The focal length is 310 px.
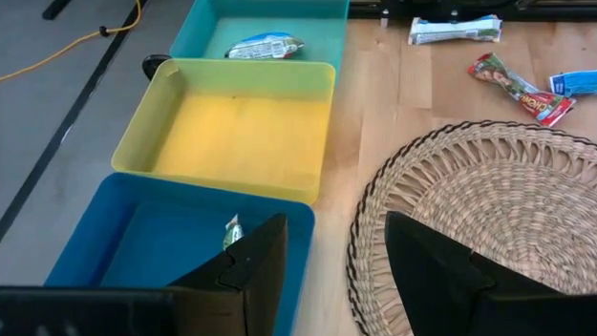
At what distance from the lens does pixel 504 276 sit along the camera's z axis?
0.06 meters

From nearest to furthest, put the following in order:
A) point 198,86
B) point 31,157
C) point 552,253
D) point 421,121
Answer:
point 552,253
point 421,121
point 198,86
point 31,157

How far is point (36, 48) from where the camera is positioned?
2.08 m

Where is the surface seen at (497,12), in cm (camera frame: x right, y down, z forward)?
(31.6, -24.7, 48.7)

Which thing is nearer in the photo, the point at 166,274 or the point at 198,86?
the point at 166,274

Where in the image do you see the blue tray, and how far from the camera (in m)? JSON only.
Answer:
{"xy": [156, 235], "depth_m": 0.391}

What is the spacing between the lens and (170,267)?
36.8 centimetres

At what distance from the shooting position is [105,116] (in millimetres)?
1689

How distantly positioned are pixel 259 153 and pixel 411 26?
31.9cm

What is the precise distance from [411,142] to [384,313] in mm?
215

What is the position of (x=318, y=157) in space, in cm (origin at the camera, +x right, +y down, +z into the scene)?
(2.7, -1.3, 41.8)

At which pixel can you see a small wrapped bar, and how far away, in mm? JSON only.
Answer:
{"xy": [232, 231], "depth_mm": 356}

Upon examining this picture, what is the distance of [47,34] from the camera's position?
213.6 cm

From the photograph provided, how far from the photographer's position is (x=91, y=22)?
214.2 cm

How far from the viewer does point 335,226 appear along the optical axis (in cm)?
36.9

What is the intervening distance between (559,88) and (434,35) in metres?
0.18

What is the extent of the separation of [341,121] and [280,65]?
0.377 feet

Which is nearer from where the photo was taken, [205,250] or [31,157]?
[205,250]

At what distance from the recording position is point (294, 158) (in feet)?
1.39
